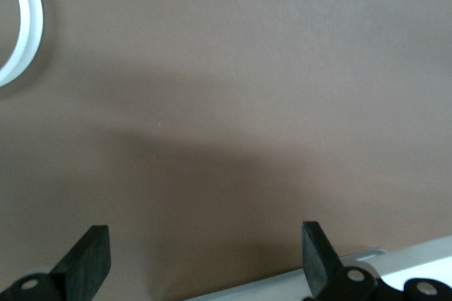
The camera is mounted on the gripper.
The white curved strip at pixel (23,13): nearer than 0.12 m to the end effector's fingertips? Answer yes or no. no
